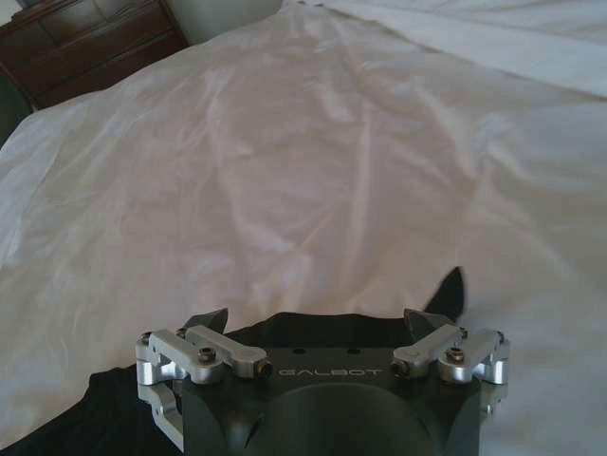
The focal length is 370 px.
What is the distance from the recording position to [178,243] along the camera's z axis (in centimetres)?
48.2

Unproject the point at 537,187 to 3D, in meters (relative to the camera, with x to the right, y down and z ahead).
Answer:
(0.226, -0.040, 0.351)

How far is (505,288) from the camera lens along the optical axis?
0.931 feet

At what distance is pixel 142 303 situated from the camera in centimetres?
42.6

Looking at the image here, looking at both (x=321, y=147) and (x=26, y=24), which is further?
(x=26, y=24)

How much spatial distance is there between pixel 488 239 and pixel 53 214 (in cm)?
68.9

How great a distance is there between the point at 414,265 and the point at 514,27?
0.36 meters

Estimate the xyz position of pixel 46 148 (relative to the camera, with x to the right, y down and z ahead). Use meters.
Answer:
(-0.641, -0.206, 0.935)

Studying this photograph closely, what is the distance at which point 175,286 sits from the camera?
431 mm

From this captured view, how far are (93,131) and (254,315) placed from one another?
78.5cm

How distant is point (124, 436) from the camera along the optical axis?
310 mm

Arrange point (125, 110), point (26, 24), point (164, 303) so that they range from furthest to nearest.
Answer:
point (26, 24) → point (125, 110) → point (164, 303)

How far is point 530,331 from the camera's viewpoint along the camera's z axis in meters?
0.26

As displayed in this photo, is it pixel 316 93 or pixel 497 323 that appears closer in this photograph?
pixel 497 323

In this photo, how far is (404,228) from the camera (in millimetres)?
381

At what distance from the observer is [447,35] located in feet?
1.94

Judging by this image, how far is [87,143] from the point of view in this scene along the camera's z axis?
2.833ft

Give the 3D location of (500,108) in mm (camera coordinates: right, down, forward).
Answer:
(246, -149, 452)

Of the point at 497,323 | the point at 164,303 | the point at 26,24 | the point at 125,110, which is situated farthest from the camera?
the point at 26,24

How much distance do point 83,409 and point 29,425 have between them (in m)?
0.06

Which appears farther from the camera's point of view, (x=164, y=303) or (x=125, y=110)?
(x=125, y=110)

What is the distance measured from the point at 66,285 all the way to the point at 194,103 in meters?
0.49

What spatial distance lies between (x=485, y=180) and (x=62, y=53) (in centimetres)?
283.2
